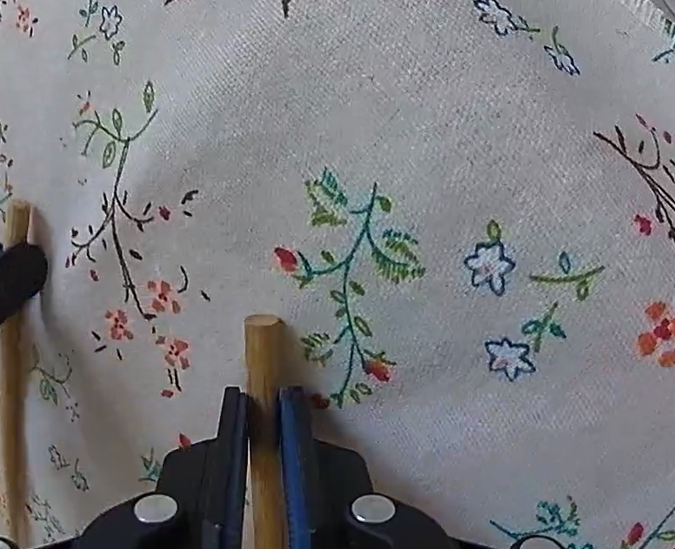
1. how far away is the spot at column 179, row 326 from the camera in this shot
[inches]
5.3
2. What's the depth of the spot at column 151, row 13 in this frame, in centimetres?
11.5
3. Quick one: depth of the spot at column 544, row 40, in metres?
0.092
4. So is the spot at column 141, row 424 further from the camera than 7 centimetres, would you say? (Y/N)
Y
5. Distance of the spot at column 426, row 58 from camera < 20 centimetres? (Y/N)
Y
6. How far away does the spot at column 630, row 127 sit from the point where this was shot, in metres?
0.092
